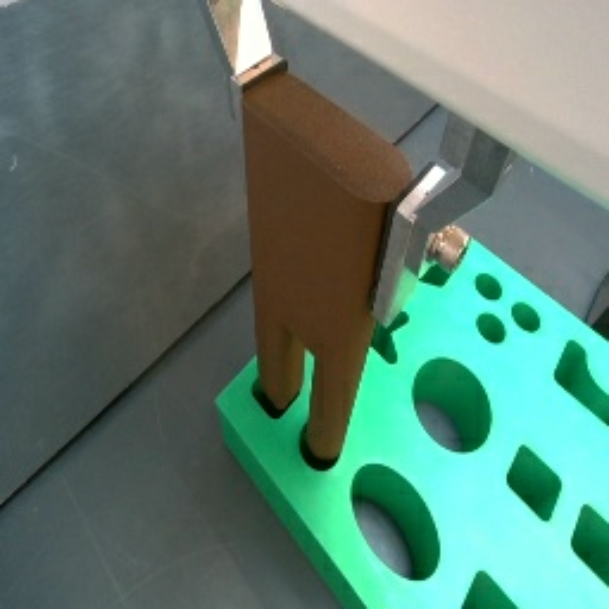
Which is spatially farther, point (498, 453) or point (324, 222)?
point (498, 453)

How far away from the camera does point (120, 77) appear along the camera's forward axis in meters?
0.281

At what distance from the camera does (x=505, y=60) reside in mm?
62

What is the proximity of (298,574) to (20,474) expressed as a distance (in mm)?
196

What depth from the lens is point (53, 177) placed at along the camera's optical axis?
25.8 centimetres

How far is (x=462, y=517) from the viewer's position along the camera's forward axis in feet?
0.698

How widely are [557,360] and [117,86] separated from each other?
1.177 ft

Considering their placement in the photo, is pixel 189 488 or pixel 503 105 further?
pixel 189 488

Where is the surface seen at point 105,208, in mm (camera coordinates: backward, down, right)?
(-278, -56, -144)

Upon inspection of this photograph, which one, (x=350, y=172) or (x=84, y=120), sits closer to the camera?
(x=350, y=172)

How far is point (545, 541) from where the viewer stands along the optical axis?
0.684 feet

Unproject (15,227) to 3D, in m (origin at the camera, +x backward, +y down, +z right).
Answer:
(-0.246, -0.040, -0.188)

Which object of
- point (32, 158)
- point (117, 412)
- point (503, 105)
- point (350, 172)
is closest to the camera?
point (503, 105)

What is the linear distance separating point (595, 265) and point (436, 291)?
222 mm

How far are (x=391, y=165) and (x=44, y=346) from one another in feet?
0.835

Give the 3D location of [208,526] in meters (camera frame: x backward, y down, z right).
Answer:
(-0.252, 0.112, -0.061)

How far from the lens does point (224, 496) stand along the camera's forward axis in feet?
0.860

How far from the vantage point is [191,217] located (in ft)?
1.041

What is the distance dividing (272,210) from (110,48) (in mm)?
218

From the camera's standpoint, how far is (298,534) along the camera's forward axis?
0.231 m

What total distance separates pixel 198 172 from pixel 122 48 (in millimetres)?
87

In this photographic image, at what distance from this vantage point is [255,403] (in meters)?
0.242

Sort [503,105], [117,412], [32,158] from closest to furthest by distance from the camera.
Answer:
[503,105] < [32,158] < [117,412]
